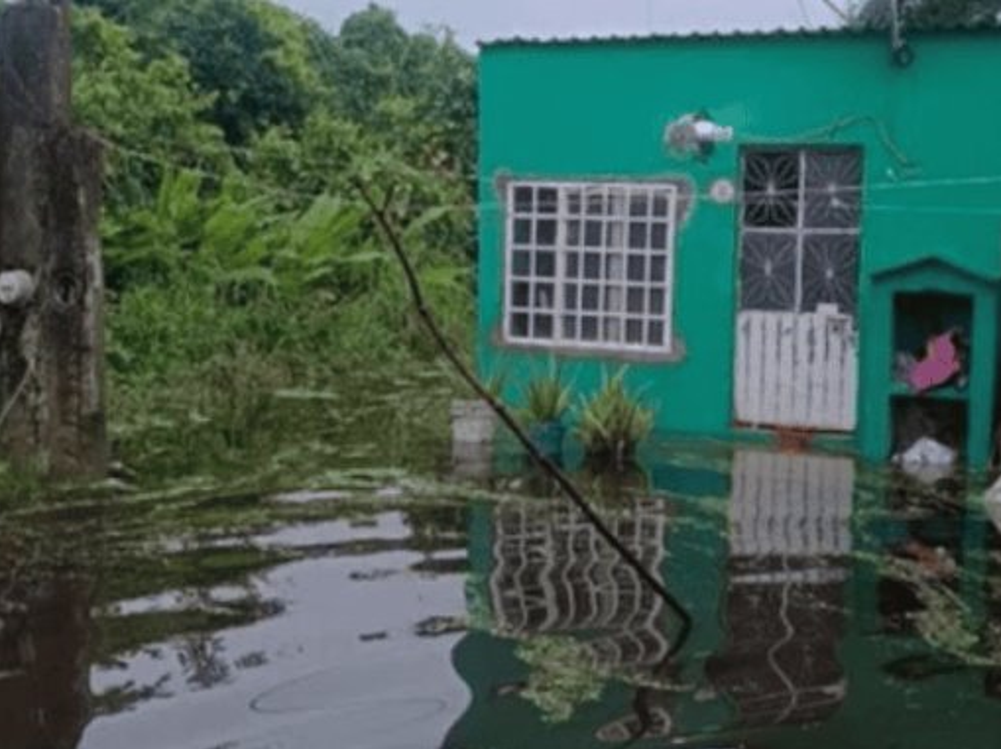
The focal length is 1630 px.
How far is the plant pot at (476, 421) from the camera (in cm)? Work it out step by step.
Opposite edges: (450, 420), (497, 420)
True size ~ 30.9 cm
Size in pixels = 497 - 450 = 47 px
Depth = focal length * true size / size in pixels = 1630 * 30.9 / 47 = 1071.6 cm
